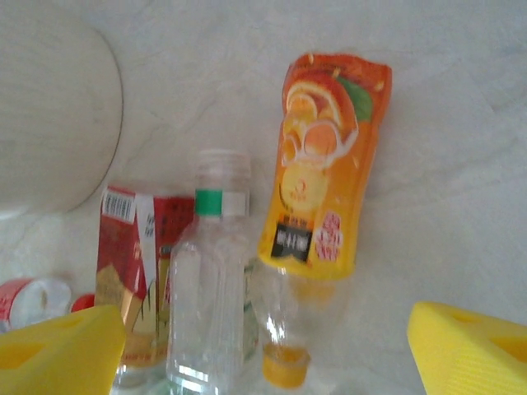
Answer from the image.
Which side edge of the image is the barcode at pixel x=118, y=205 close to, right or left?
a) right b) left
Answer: b) left
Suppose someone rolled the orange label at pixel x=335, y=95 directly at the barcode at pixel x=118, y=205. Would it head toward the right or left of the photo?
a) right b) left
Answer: b) left
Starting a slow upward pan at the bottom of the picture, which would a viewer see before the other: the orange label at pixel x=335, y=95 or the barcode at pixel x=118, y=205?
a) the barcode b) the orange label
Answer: a) the barcode
